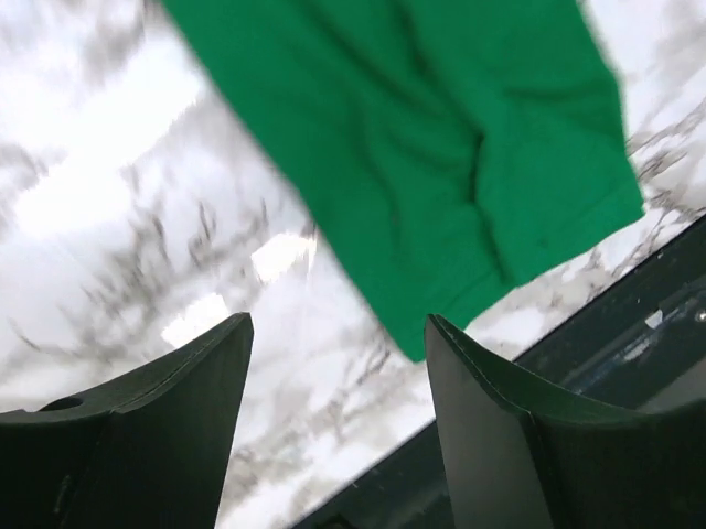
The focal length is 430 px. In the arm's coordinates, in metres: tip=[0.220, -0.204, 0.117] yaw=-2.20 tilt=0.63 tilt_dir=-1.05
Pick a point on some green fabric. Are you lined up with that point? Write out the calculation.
Green fabric: at (445, 135)
Where the gripper would land if it went straight down: (292, 248)
Offset right in the picture ≈ 0.084 m
Offset up in the picture ≈ 0.061 m
Picture right, in the arm's axes = (cos(yaw), sin(yaw)) = (cos(-2.20), sin(-2.20)) = (-0.589, -0.808)
Picture up, in the arm's axes = (-sin(yaw), cos(yaw)) = (0.808, -0.589)
Move = offset right × picture right + offset up × picture up = 0.084 × (-0.589, -0.808) + 0.061 × (0.808, -0.589) = (0.000, -0.104) m
Goal = tip + move = (0.220, -0.204) + (0.000, -0.104) = (0.220, -0.308) m
Length of the move = √(0.000² + (-0.104)²) = 0.104 m
Lined up (within 0.02 m)? 0.104 ≥ 0.02, so no
